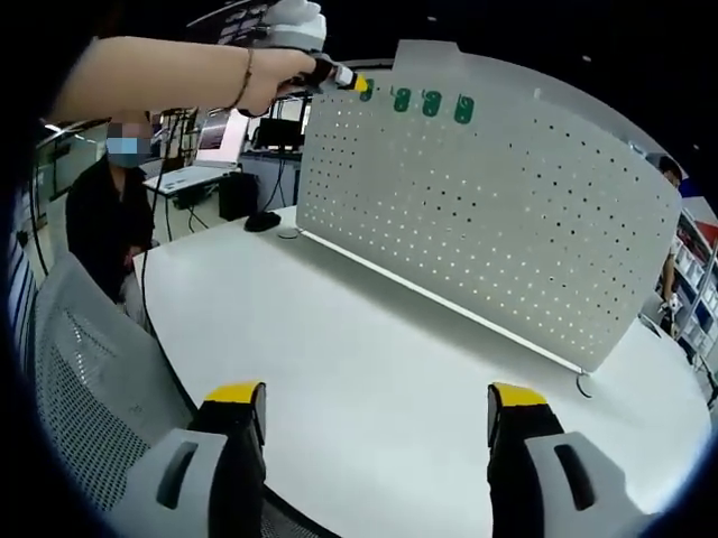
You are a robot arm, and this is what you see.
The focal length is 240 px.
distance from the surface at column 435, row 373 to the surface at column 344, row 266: 27 cm
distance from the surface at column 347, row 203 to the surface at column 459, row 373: 35 cm
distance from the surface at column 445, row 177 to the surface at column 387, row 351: 26 cm
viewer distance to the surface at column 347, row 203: 44 cm
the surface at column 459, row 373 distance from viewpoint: 27 cm
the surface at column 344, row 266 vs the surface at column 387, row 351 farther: the surface at column 344, row 266
